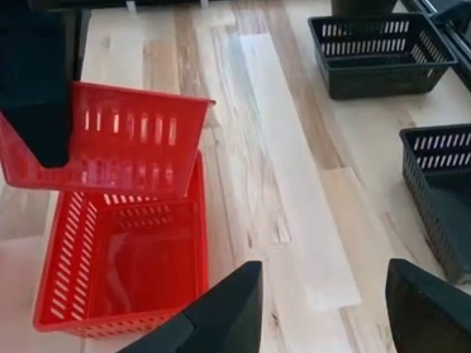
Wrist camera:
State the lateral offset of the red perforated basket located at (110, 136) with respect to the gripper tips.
left 9.6 centimetres
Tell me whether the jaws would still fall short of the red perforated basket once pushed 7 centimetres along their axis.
yes
